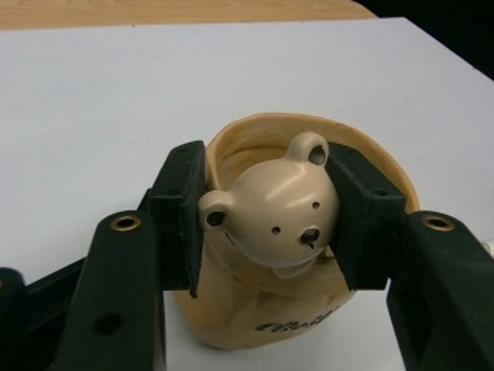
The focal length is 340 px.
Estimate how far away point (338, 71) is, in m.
0.34
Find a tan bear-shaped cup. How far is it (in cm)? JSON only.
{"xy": [272, 283], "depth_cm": 9.5}
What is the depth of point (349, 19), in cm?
47.2
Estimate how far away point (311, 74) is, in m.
0.32
